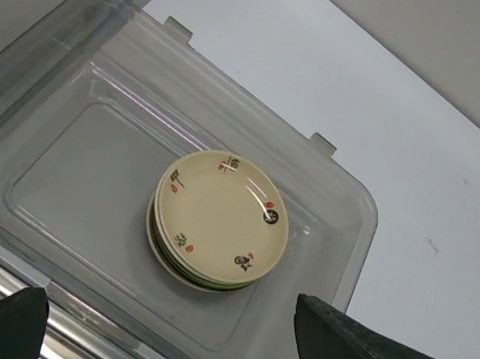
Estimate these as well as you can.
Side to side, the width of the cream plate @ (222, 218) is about 15.2 centimeters.
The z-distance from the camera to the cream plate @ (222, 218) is 50.2 centimeters.
